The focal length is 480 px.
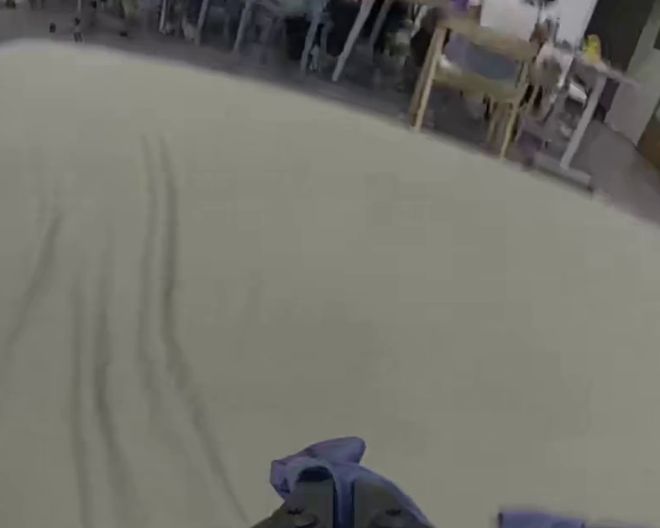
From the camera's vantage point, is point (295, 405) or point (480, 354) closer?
point (295, 405)

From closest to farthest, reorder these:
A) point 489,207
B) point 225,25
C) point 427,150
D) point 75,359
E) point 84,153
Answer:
point 75,359 < point 84,153 < point 489,207 < point 427,150 < point 225,25

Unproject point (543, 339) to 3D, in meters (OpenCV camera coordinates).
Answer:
(0.252, 0.088, 0.523)

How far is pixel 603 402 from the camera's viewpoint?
45.9 centimetres

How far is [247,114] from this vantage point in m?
0.846

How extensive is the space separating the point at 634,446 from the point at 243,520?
0.403 metres

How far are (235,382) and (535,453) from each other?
10.68 inches

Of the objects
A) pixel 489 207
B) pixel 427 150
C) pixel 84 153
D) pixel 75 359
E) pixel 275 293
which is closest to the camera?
pixel 75 359

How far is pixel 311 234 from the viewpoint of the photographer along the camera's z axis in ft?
1.867

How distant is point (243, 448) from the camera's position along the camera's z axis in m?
0.323

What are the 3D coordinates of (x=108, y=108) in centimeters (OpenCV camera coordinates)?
(-37.4, -26.3, 72.9)

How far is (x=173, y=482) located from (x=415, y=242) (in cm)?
43.3

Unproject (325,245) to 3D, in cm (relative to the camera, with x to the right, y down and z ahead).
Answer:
(-0.5, -2.2, 55.9)

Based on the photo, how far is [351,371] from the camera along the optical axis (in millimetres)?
411

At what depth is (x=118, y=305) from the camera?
398mm

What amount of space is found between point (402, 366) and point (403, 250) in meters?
0.204

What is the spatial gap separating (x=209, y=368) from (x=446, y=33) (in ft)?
7.869

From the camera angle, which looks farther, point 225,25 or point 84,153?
point 225,25

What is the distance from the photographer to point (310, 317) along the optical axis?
0.453 meters

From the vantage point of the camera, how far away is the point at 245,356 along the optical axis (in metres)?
0.395

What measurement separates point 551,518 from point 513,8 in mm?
2402

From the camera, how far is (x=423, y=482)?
0.337 meters

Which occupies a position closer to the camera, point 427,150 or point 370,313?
point 370,313
